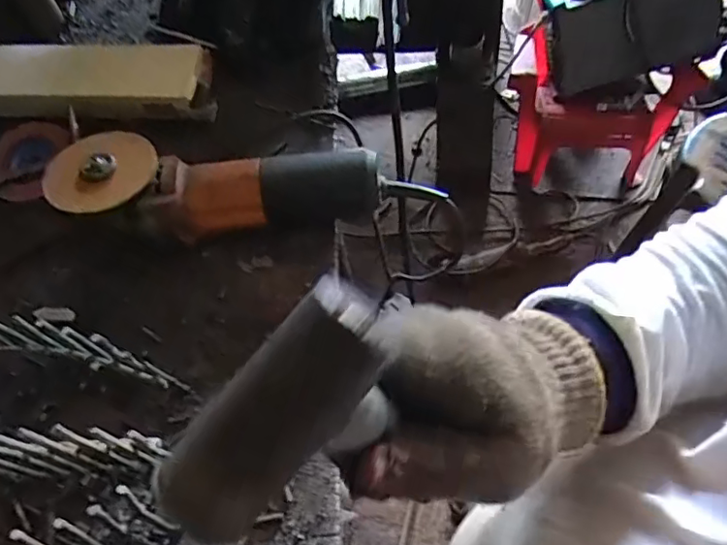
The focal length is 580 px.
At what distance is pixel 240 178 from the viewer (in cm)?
49.5

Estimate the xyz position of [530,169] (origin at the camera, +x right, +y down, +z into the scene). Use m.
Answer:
(0.458, -0.283, 1.592)

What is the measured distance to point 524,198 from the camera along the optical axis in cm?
163.1

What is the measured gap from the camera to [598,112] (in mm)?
1442

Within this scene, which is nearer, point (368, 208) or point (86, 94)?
point (368, 208)

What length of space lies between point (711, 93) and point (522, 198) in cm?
52.6

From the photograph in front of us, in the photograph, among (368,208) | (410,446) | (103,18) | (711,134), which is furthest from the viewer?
(711,134)

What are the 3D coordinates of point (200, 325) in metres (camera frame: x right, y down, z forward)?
(-0.142, 0.046, 0.506)

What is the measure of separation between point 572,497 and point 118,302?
41.0 cm

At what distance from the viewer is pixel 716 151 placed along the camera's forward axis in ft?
3.715

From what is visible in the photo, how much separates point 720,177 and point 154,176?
106.4 cm

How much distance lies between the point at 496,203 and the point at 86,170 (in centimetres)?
129.2

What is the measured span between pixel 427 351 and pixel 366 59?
5.653ft

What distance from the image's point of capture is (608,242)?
149.0 centimetres

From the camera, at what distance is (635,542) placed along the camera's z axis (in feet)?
0.842

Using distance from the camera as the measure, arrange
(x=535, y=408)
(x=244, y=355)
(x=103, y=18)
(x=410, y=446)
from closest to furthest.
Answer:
(x=410, y=446), (x=535, y=408), (x=244, y=355), (x=103, y=18)

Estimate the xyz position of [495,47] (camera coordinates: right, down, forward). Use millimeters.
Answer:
(442, -753, 1941)

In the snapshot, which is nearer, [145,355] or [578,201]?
[145,355]

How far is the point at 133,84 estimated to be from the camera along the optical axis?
0.625 metres

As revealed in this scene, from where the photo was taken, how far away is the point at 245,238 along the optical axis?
0.542 meters

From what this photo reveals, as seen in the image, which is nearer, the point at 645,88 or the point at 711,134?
the point at 711,134

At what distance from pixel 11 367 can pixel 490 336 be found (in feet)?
1.451

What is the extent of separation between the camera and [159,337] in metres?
0.505
